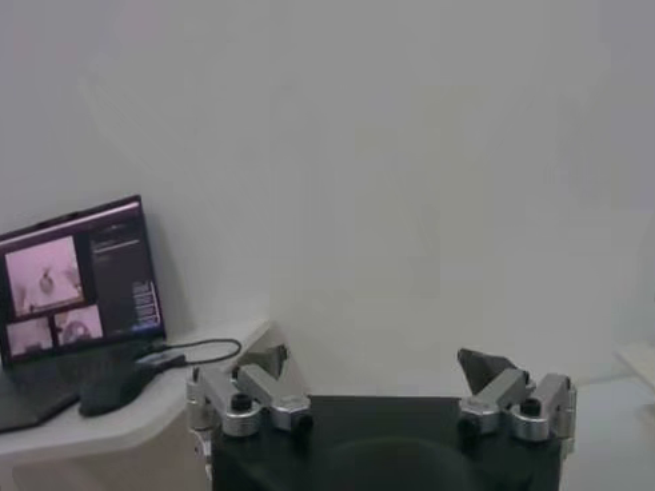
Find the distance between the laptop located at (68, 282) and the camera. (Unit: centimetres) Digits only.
80.4
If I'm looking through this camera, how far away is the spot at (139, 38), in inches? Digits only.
29.5
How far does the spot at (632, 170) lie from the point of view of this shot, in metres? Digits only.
0.594
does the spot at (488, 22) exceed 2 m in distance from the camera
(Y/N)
N
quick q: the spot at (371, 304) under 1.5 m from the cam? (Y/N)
Y
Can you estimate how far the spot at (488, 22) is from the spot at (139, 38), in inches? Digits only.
22.1
